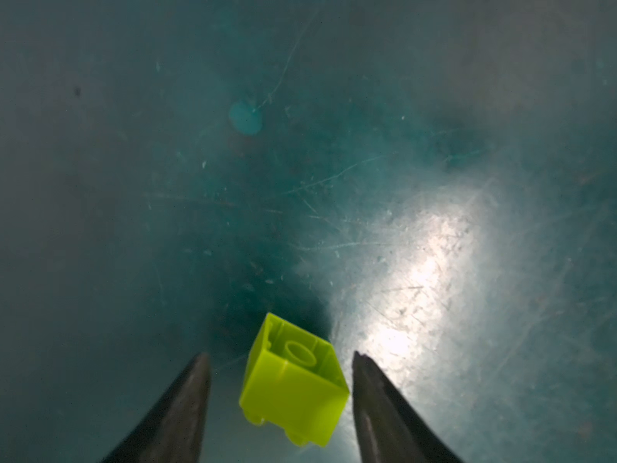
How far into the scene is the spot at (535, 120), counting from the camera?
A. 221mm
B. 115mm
B
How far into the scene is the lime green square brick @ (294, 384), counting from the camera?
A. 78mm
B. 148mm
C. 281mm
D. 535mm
A
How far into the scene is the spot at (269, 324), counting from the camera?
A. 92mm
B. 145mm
A
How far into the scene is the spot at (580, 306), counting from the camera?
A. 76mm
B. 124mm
B
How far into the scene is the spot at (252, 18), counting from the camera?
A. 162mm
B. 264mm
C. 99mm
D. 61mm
C
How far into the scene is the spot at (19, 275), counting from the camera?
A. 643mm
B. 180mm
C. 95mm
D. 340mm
C
